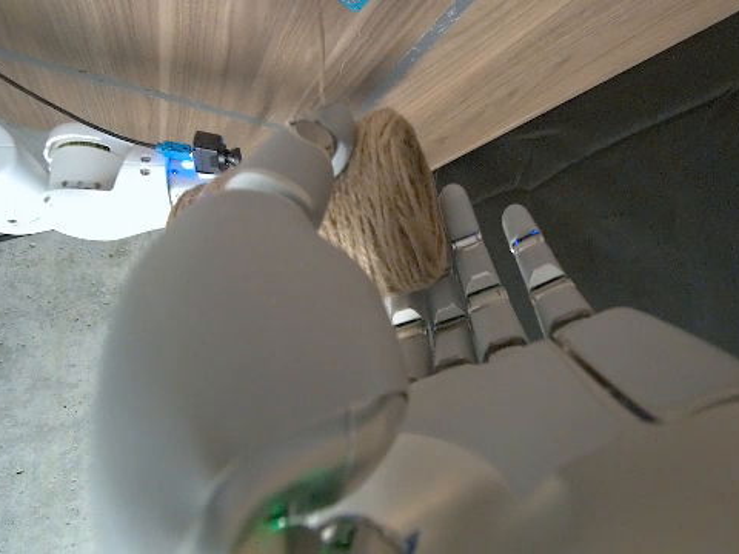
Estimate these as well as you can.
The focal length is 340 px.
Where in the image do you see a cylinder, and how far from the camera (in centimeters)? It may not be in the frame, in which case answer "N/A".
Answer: (388, 191), 11.7 centimeters
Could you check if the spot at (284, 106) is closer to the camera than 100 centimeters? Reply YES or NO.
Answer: YES.
